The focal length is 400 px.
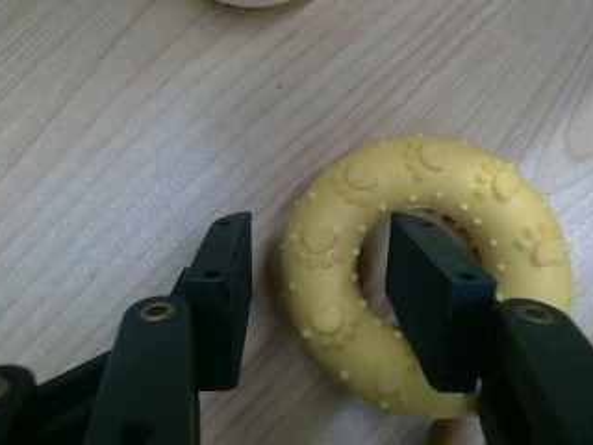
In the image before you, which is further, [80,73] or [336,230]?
[80,73]

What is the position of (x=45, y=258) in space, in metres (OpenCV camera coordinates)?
(-0.075, 0.011, 0.117)

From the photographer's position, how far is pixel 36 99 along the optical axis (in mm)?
125

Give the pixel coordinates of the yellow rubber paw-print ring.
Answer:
[380,177]

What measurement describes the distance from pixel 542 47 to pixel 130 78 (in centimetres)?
12.9

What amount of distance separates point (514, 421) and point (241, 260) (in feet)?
0.18

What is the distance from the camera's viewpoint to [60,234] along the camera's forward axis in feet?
0.39

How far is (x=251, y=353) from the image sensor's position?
4.46 inches

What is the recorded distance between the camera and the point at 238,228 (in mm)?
89

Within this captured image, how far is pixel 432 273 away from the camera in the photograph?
0.07 m

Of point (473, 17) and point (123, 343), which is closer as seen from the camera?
point (123, 343)

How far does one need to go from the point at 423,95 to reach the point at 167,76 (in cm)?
8.0

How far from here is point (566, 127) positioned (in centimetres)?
12.3

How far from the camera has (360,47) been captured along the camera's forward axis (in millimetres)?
127

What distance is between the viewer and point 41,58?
0.13 meters

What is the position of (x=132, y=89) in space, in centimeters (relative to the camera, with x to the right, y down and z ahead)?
(-5.2, -4.2, 12.5)

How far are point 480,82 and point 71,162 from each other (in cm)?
12.9
